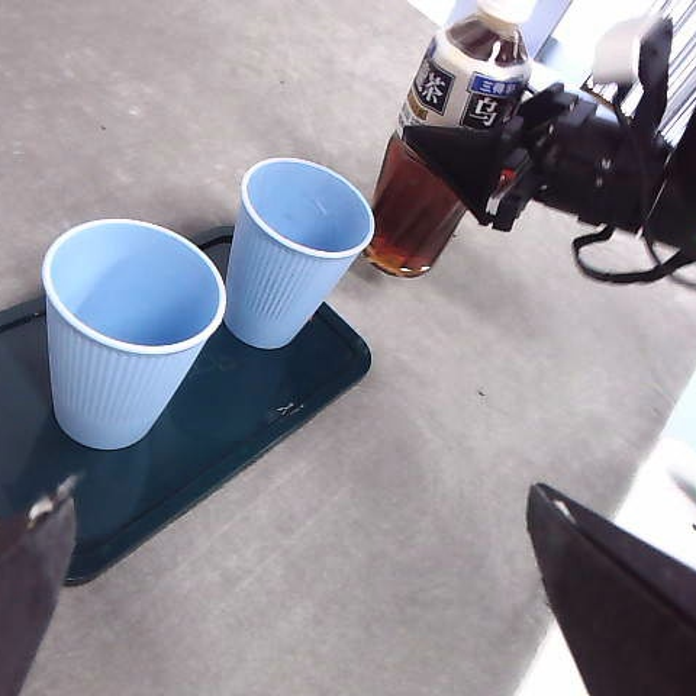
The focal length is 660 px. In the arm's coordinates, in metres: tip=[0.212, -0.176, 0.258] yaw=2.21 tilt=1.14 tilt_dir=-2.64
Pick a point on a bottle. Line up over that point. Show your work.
Bottle: at (411, 206)
Going straight down, the gripper lands: below the picture
Error right in the picture ≈ 0.121 m
Error up in the picture ≈ 0.340 m
Picture right, in the arm's axes = (cos(yaw), sin(yaw)) = (cos(2.21), sin(2.21)) = (-0.597, 0.803)
Picture up, in the arm's axes = (-sin(yaw), cos(yaw)) = (-0.803, -0.597)
Move = error right × picture right + error up × picture up = 0.121 × (-0.597, 0.803) + 0.340 × (-0.803, -0.597) = (-0.345, -0.106) m
Goal = tip + move = (0.212, -0.176) + (-0.345, -0.106) = (-0.133, -0.282) m
Length of the move = √((-0.345)² + (-0.106)²) = 0.361 m
Lined up to begin with (within 0.02 m)? 0.361 ≥ 0.02, so no
